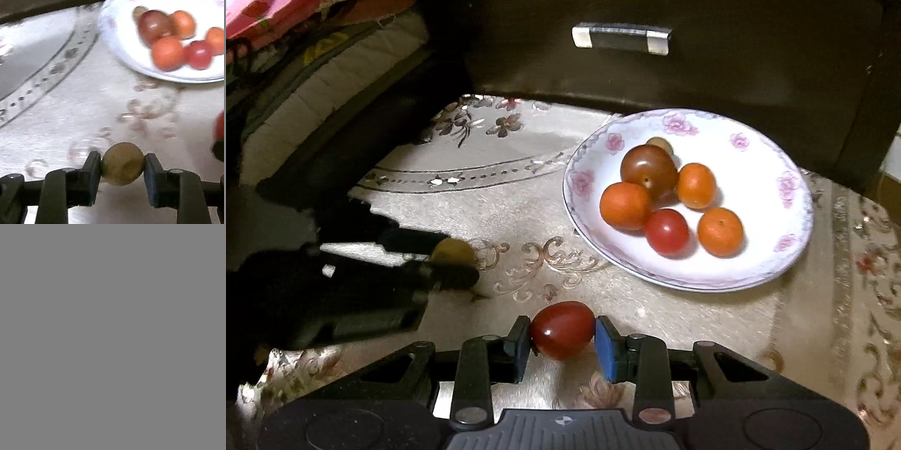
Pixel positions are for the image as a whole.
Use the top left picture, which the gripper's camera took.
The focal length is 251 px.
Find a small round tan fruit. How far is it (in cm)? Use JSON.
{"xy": [122, 164], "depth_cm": 14.1}
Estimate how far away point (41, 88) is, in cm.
23.6
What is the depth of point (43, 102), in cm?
22.6
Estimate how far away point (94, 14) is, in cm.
30.0
